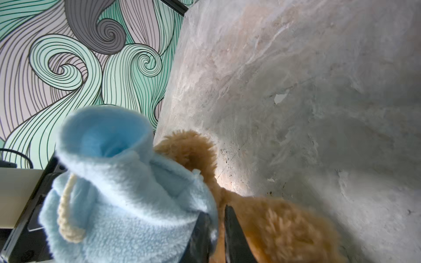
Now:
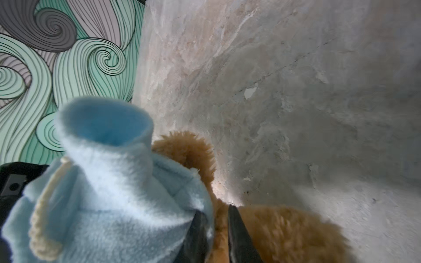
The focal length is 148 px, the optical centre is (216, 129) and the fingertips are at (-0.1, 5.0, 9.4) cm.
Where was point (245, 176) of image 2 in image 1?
[269, 177]
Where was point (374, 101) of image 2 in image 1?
[413, 112]
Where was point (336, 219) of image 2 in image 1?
[364, 227]
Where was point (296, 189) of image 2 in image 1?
[322, 193]
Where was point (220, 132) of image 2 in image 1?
[246, 134]
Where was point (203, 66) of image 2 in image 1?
[235, 72]
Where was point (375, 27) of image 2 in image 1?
[417, 40]
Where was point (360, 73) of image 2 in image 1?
[399, 84]
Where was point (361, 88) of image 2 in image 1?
[400, 99]
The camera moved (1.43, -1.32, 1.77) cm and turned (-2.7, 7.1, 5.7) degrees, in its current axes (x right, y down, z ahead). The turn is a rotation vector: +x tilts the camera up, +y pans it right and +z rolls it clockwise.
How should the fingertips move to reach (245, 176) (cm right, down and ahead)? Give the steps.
Match in image 1: (269, 177)
Lens distortion: small
Without the rotation = (269, 177) rotated by (2.7, -7.1, -5.7) degrees = (252, 163)
Disparity in y = 163 - 176 = -13 px
Pixels from centre = 163 - 129 = 34 px
Depth = (focal length · move down - pixels from centre · move ahead) / disparity = (148 · (-1.32) - 34 · 1.77) / (-13) = (-195.36 - 60.18) / (-13) = -255.54 / (-13) = 19.7 cm
Right of the camera ≈ 3.8 cm
Down from the camera ≈ 5.8 cm
From the fingertips = (right, down, depth) - fingertips = (3.8, 5.8, 19.7) - (-0.1, 5.0, 9.4) = (3.9, 0.8, 10.3) cm
Between the fingers? no
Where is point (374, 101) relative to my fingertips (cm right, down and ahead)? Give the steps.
Match in image 1: (413, 112)
Lens distortion: small
Without the rotation = (413, 112) rotated by (2.7, -7.1, -5.7) degrees = (368, 91)
Disparity in y = 91 - 101 = -10 px
Pixels from centre = 91 - 129 = -38 px
Depth = (focal length · move down - pixels from centre · move ahead) / disparity = (148 · (-1.32) - (-38) · 1.77) / (-10) = (-195.36 - (-67.26)) / (-10) = -128.1 / (-10) = 12.8 cm
Right of the camera = (x - centre x) · depth / focal length = (374 - 216) · 12.8 / 148 = 13.7 cm
Down from the camera = (y - centre y) · depth / focal length = (101 - 129) · 12.8 / 148 = -2.4 cm
From the fingertips = (right, down, depth) - fingertips = (13.7, -2.4, 12.8) - (-0.1, 5.0, 9.4) = (13.8, -7.4, 3.4) cm
Between the fingers? no
